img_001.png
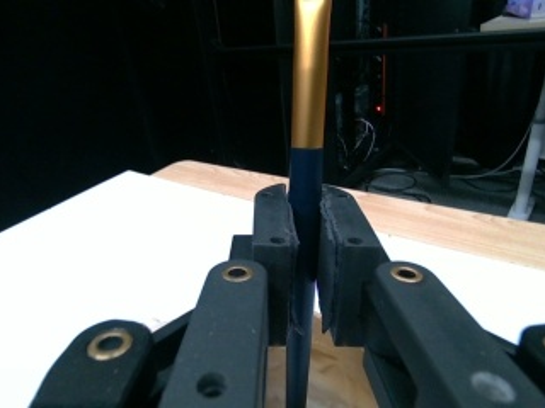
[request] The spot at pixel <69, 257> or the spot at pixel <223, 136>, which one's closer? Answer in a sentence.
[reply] The spot at pixel <69, 257> is the nearer one.
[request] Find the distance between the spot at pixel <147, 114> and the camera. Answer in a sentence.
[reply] The depth is 1.29 m.
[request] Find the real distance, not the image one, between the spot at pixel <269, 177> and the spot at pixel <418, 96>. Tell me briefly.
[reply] Close to 1.37 m.
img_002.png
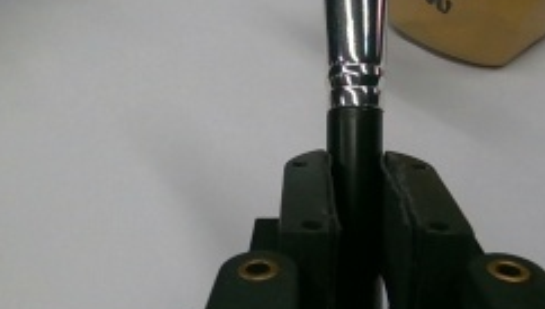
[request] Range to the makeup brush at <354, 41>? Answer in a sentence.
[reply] It's about 0.09 m away.
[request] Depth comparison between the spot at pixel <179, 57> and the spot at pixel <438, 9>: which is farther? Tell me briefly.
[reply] The spot at pixel <179, 57>.
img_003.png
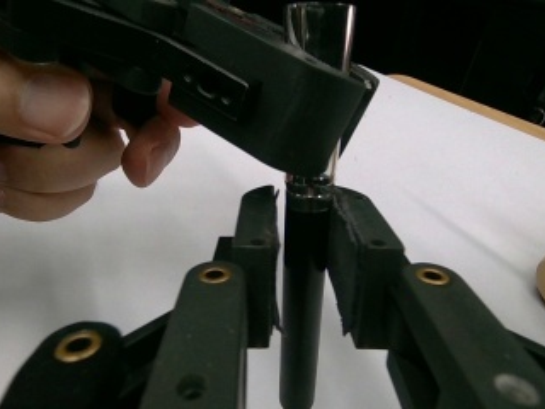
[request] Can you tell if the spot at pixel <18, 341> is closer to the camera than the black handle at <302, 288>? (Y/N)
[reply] N
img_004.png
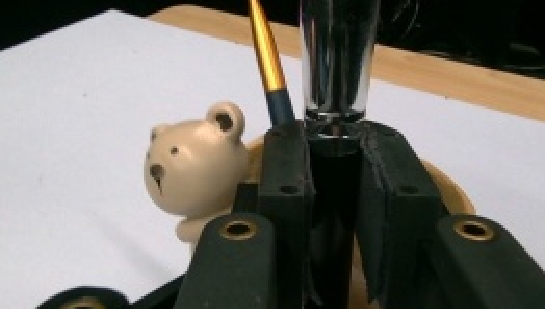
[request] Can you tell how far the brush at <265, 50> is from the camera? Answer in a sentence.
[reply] I'd estimate 0.14 m.
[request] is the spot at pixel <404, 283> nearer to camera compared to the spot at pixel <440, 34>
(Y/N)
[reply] Y
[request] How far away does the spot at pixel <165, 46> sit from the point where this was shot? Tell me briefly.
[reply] 0.43 m from the camera.
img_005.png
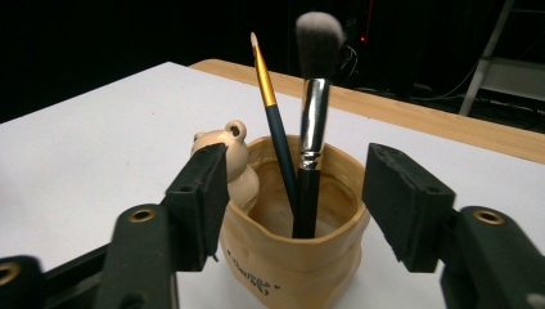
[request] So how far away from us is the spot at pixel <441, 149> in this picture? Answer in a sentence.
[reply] It's roughly 0.27 m from the lens.
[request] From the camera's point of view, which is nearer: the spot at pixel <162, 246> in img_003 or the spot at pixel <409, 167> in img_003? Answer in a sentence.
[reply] The spot at pixel <162, 246> in img_003 is closer to the camera.
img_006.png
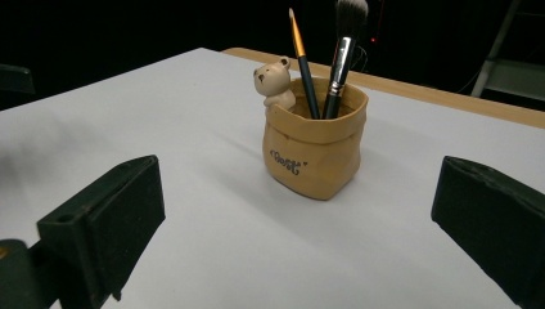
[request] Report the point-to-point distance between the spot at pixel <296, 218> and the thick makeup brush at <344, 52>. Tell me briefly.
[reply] ~0.13 m
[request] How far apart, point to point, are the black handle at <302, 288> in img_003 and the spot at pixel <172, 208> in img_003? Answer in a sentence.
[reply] My estimate is 0.18 m.
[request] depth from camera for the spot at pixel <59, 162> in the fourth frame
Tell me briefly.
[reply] Close to 0.29 m.
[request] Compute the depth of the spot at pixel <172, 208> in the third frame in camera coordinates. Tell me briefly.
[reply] Maybe 0.25 m.
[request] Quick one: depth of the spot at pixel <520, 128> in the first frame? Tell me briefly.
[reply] Approximately 1.47 m.
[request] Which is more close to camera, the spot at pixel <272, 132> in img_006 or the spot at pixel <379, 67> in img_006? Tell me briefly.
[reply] Going with the spot at pixel <272, 132> in img_006.
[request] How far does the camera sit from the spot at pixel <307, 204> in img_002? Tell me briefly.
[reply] Approximately 0.08 m.
